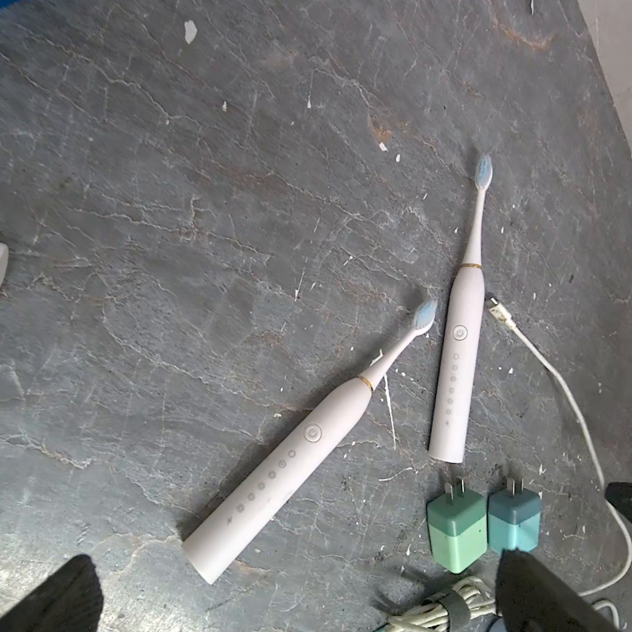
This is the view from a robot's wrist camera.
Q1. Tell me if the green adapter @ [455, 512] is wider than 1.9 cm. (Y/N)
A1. Y.

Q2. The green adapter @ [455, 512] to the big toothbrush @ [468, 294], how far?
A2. 15.2 cm or so.

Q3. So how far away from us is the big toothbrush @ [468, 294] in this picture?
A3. About 30.4 cm from the camera.

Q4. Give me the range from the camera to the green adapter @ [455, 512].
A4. Around 30.4 cm.

